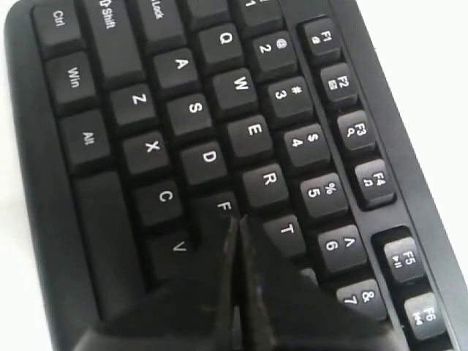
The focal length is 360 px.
| gripper tip distance to the key at column 106, row 228 (cm) | 4.8 |
| left or right from the fingertips to the keyboard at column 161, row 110 | left |
| Up/down (gripper camera) from the gripper's centerline to the keyboard | up |
